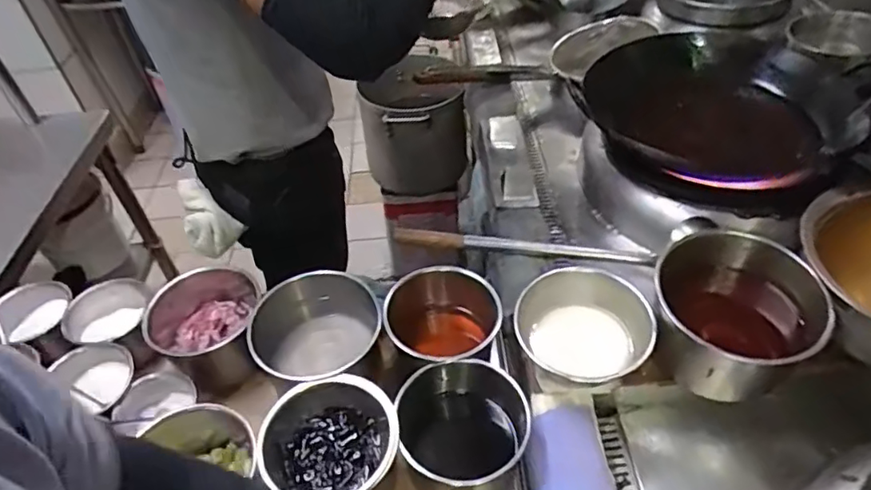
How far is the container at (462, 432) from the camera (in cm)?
71.6
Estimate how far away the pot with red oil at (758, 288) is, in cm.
73.4
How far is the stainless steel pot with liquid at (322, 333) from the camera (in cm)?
82.1
